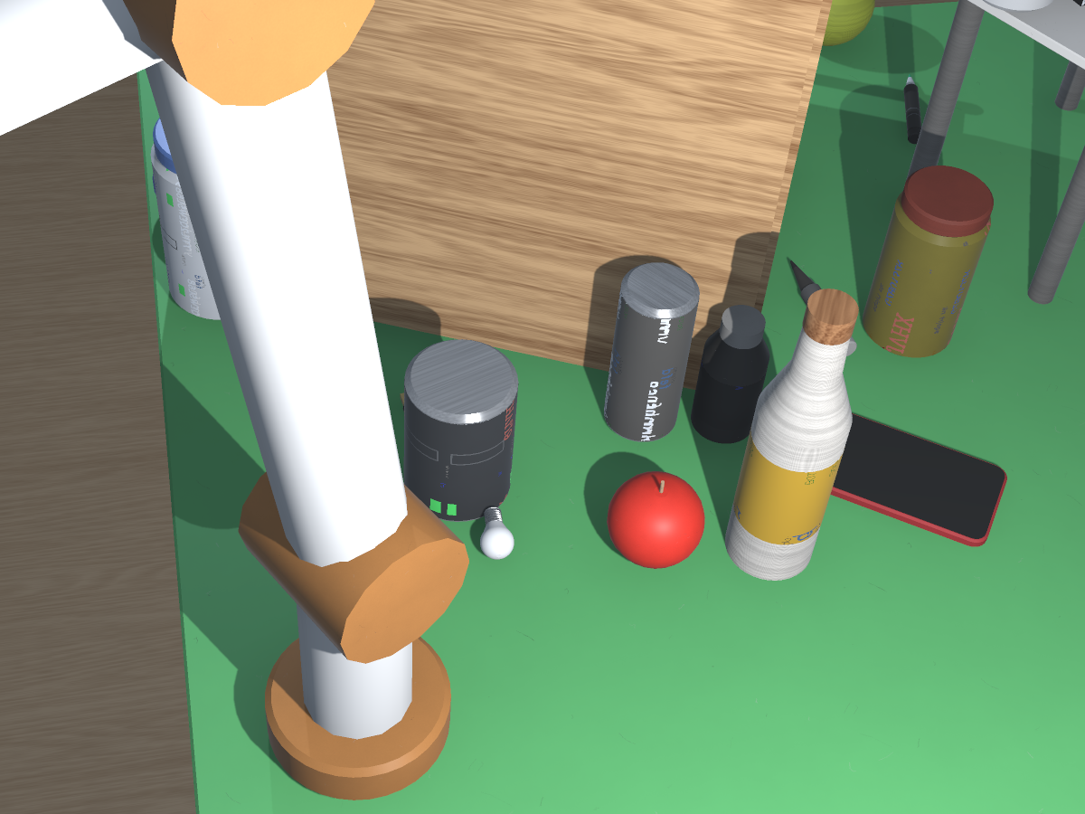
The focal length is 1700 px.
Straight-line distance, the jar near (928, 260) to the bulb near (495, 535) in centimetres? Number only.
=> 37
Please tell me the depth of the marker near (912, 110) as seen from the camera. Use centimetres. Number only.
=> 147
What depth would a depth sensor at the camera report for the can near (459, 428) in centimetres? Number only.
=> 108
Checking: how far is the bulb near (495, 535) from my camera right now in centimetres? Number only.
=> 112
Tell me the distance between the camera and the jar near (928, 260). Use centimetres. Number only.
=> 121
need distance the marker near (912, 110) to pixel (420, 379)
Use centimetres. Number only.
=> 60
